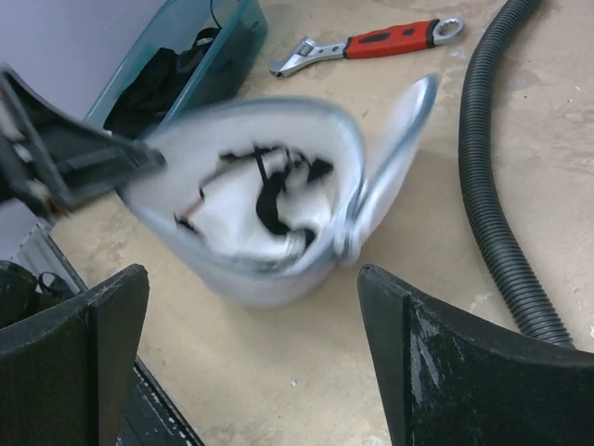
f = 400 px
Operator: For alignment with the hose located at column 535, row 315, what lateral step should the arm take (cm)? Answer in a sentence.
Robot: In the left-right direction, the hose located at column 535, row 315 is displaced from the claw by 17.8 centimeters right.
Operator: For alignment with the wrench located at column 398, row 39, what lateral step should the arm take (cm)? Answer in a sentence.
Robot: In the left-right direction, the wrench located at column 398, row 39 is displaced from the claw by 15.9 centimeters right.
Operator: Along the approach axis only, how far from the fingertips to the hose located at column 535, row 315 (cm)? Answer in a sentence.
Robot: Only counting the approach direction, the hose located at column 535, row 315 is forward of the fingertip plane by 3.4 centimeters.
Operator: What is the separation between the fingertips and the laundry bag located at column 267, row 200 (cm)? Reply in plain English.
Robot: Straight-line range from the fingertips to the laundry bag located at column 267, row 200: 17.1 centimeters.
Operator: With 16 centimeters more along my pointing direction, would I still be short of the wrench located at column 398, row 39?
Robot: yes
